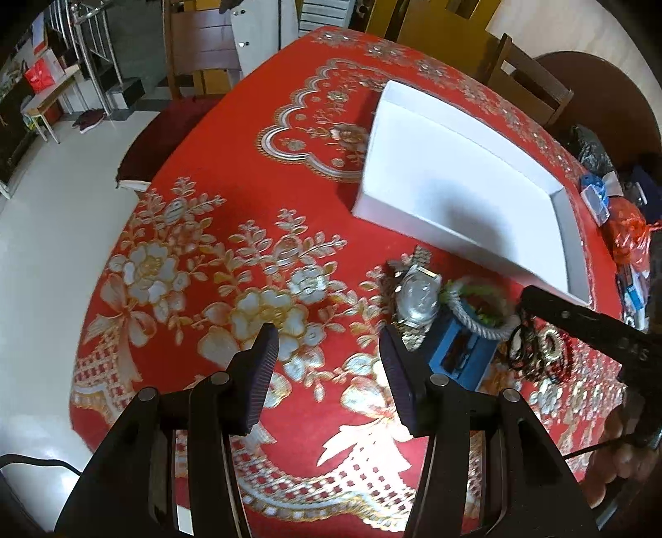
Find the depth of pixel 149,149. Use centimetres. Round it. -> 55 centimetres
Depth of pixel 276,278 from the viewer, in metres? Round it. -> 0.18 metres
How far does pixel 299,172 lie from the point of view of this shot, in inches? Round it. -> 8 inches
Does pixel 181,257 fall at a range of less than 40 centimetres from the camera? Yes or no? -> yes
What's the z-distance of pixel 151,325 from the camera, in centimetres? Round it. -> 15 centimetres
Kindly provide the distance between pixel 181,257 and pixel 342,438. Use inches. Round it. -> 7 inches
